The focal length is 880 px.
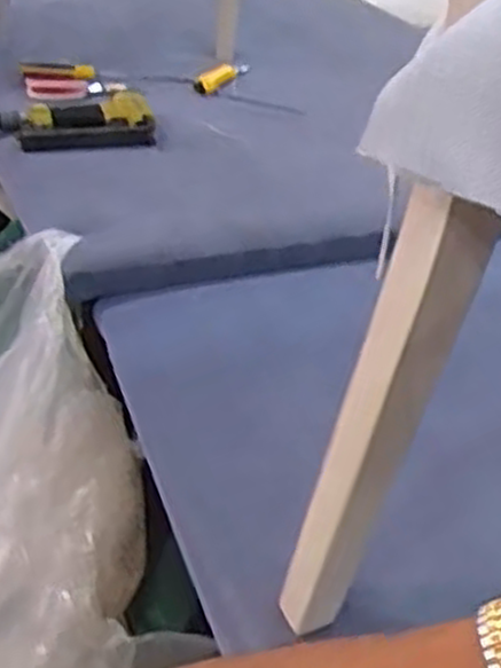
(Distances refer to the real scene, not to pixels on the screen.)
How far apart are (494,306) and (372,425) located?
47.5cm

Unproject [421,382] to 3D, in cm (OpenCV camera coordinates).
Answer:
(10.7, 2.9, 55.5)

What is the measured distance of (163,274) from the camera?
998 millimetres

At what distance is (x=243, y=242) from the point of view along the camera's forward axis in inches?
42.18

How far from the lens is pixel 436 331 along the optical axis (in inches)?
21.16

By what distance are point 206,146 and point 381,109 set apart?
0.880 m

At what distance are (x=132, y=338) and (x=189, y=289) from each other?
0.095 m

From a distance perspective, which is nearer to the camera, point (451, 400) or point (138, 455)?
point (451, 400)

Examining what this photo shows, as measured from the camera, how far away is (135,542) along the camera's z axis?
99.3cm

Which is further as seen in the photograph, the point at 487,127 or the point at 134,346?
the point at 134,346

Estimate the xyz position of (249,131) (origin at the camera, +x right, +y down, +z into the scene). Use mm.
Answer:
(-2, -315, 1346)

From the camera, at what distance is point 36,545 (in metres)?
0.905

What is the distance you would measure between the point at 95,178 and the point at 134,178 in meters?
0.056

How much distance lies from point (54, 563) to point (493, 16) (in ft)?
2.274

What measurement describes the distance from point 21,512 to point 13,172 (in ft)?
1.796

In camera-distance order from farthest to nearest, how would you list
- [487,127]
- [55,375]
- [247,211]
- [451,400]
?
[247,211] → [55,375] → [451,400] → [487,127]

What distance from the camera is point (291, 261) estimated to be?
1.068m

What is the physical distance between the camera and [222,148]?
131.9cm

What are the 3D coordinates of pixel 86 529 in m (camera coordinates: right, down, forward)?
(-0.163, 0.193, 0.912)

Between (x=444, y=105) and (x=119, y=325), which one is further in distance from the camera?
(x=119, y=325)

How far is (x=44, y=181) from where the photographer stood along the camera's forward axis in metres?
1.262

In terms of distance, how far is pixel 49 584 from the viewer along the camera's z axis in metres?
0.887

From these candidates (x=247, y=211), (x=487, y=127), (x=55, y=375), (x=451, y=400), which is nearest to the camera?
(x=487, y=127)
